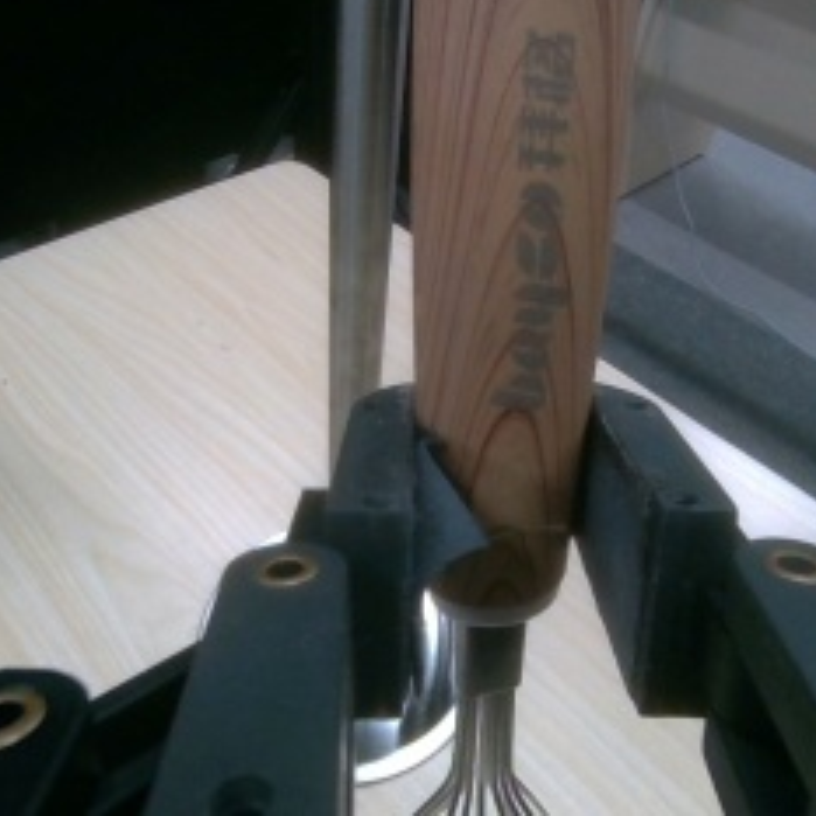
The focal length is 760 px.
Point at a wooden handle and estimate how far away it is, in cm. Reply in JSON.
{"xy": [520, 64], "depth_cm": 8.0}
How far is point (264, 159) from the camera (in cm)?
169.0
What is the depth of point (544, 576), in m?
0.099
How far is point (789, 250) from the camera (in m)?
1.942
